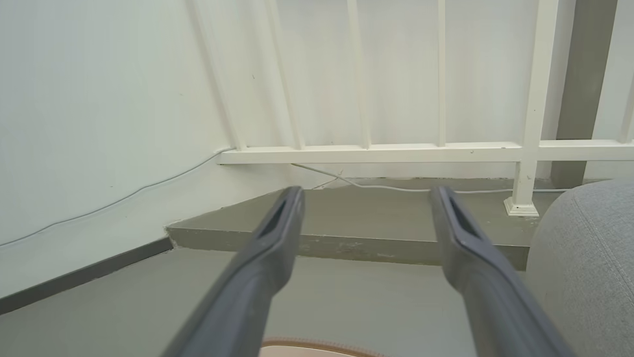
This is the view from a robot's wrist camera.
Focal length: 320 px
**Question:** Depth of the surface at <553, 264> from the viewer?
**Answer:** ~38 cm

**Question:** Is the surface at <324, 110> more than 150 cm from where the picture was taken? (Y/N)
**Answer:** N

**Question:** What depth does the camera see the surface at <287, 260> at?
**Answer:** ~9 cm

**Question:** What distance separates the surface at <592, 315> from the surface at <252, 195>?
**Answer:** ~94 cm

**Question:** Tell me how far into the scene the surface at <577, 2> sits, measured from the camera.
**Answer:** ~67 cm

